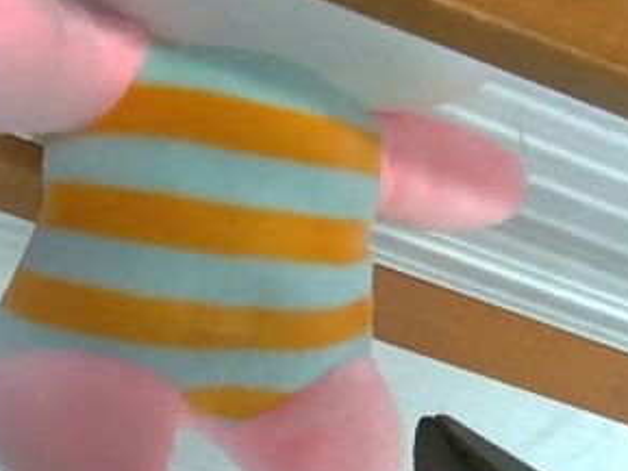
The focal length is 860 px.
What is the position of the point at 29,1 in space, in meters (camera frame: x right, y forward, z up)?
(-0.043, 0.131, 0.036)

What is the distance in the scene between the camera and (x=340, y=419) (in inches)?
6.91

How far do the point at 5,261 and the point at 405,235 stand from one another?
4.59 inches

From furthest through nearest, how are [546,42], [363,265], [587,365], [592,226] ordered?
1. [592,226]
2. [587,365]
3. [363,265]
4. [546,42]

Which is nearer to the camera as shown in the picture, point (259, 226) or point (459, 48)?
point (459, 48)

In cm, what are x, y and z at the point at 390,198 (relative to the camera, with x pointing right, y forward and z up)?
(1.6, 19.3, 0.8)

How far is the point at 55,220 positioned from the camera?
0.526 feet

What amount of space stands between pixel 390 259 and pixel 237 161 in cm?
9.9

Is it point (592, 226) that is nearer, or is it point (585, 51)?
point (585, 51)

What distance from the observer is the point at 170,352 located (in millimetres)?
159

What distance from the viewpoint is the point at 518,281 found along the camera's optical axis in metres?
0.266

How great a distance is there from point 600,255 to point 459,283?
53 mm

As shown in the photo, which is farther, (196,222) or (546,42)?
(196,222)

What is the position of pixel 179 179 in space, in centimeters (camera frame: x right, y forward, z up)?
(-2.5, 15.5, 1.0)

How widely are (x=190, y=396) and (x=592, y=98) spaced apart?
93mm

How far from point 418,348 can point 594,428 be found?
0.077m

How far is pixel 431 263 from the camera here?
254mm

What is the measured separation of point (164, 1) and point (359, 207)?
5.5cm

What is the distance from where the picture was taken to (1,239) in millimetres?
239

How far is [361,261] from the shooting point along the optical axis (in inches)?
7.07

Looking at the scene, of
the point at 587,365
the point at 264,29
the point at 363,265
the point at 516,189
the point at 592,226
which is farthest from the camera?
the point at 592,226

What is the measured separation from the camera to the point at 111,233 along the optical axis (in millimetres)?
155

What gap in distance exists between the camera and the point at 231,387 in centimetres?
16.9
